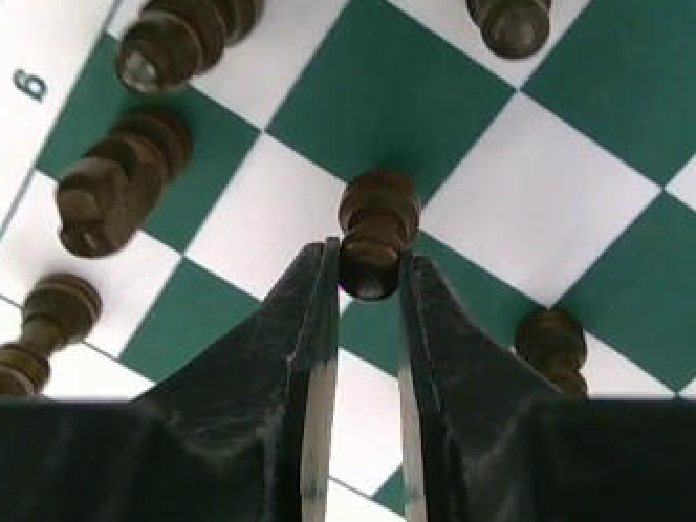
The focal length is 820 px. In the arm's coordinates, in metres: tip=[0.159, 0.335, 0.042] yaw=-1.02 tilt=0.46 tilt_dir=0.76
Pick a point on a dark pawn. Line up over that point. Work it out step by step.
Dark pawn: at (374, 223)
Spot straight below the gripper: (367, 273)
Error right in the image ~ 0.001 m
Error up in the image ~ 0.009 m
Image right, in the arm's axes = (cos(yaw), sin(yaw)) = (cos(-1.02), sin(-1.02)) = (0.523, -0.852)
Image up, in the arm's axes = (-sin(yaw), cos(yaw)) = (0.852, 0.523)
Move = error right * image right + error up * image up = 0.001 * (0.523, -0.852) + 0.009 * (0.852, 0.523) = (0.008, 0.004) m
Goal = tip + move = (0.159, 0.335) + (0.008, 0.004) = (0.167, 0.339) m
Distance to move = sqrt(0.008**2 + 0.004**2) = 0.009 m
Lined up already (within 0.02 m)? 0.009 < 0.02, so yes
